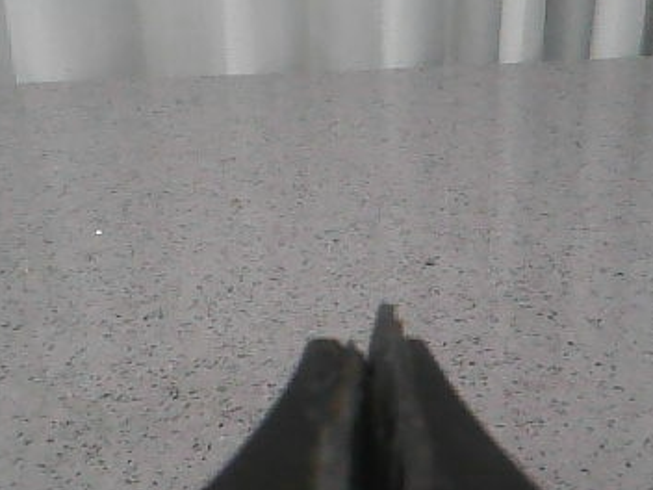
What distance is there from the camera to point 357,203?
0.549 meters

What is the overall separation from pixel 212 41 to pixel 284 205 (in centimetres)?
27.8

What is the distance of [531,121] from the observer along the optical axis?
0.662 meters

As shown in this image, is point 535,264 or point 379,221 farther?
point 379,221

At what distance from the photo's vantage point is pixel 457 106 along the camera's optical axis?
695 millimetres

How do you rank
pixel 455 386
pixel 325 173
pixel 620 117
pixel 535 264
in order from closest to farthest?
1. pixel 455 386
2. pixel 535 264
3. pixel 325 173
4. pixel 620 117

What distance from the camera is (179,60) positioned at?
2.574ft

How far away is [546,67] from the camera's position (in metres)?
0.777

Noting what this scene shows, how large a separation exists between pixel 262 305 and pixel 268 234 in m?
0.073

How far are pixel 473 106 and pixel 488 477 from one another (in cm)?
63.0

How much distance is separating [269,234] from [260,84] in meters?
0.273

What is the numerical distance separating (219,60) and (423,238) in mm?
347

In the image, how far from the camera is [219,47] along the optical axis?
77.4cm

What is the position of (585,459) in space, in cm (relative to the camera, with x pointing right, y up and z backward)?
(9.9, -8.1, -34.8)

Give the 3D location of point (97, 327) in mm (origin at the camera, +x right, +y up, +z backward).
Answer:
(-108, -39, -440)

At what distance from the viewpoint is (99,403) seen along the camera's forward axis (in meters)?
0.389

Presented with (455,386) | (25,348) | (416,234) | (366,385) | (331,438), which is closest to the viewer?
(331,438)

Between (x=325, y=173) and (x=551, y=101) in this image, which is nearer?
(x=325, y=173)

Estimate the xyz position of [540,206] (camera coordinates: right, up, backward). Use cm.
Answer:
(12.8, 2.3, -53.8)

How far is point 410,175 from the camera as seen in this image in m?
0.585

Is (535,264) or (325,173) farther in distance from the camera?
(325,173)

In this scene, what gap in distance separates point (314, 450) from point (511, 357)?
329mm

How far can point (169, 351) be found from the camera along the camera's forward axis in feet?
1.380
